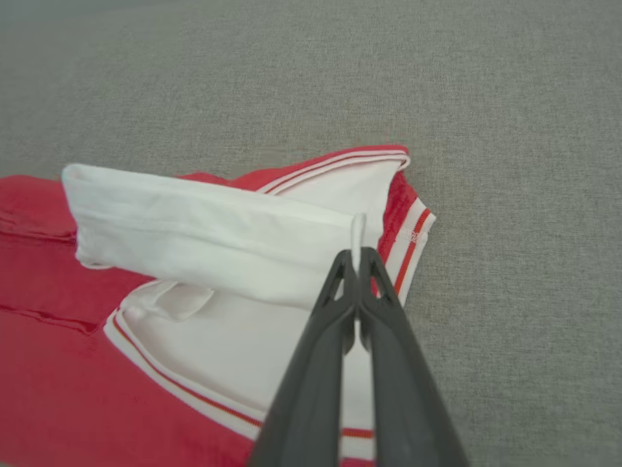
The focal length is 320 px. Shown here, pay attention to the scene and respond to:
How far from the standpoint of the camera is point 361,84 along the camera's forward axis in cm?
21.9

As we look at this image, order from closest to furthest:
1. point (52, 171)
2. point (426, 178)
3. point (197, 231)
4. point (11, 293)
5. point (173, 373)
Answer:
point (197, 231) → point (173, 373) → point (426, 178) → point (11, 293) → point (52, 171)

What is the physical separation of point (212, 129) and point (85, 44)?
7.08 inches

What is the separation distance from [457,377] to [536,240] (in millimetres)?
84

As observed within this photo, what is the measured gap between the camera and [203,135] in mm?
223

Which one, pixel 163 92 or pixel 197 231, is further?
pixel 163 92

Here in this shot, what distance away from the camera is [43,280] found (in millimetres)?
204

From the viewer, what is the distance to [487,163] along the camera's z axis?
181 millimetres

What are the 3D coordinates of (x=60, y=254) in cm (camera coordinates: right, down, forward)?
(-15.1, 1.3, 20.6)

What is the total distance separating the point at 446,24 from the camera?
23.4cm

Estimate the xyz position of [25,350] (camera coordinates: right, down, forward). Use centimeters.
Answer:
(-15.8, 6.5, 18.8)

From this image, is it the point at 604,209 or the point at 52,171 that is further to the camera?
the point at 52,171

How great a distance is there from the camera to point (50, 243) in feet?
0.689

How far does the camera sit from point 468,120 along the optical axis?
19.4 centimetres

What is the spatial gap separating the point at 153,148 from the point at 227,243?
138 millimetres

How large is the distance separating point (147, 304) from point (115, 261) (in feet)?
0.125

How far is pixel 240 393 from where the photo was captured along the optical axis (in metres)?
0.153

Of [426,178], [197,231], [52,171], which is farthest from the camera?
[52,171]

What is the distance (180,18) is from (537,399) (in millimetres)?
376

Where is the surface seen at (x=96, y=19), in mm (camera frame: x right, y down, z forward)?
(-204, -204, 314)

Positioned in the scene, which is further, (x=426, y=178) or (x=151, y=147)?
(x=151, y=147)

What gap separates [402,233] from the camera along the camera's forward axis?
0.540 feet

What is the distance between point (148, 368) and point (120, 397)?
2.5 centimetres
